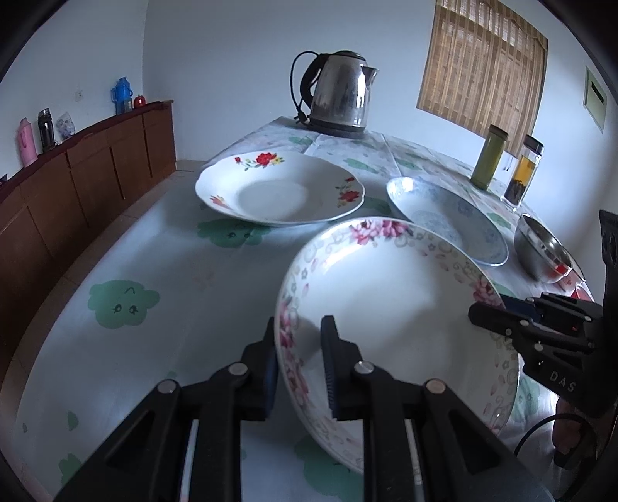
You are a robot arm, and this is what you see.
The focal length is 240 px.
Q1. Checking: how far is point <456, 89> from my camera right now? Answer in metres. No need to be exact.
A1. Depth: 1.18 metres.

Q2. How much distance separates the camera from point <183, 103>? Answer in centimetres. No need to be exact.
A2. That's 164 centimetres.

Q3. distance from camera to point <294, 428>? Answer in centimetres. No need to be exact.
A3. The camera is 10 centimetres from point <294, 428>.

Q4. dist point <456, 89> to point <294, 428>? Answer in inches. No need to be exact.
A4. roughly 87 inches

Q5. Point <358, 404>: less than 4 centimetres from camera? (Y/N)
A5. N

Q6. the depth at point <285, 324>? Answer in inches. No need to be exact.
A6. I'd say 4 inches.

